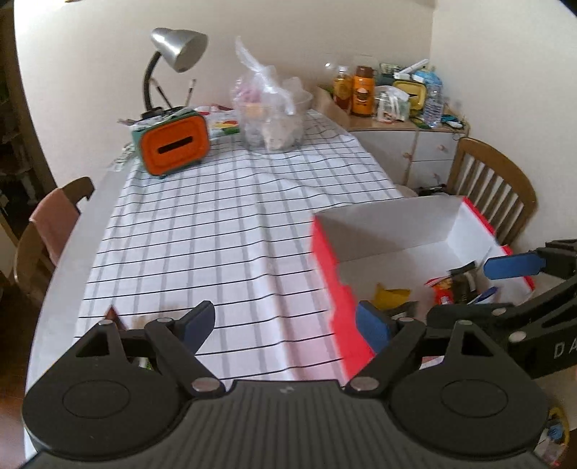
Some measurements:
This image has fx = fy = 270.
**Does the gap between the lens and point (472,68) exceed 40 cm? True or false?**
True

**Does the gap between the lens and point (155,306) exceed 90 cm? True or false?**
False

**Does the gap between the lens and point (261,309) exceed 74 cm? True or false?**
False

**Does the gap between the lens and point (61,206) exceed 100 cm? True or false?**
False

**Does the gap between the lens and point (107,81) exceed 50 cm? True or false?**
True

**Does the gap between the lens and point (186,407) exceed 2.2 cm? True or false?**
True

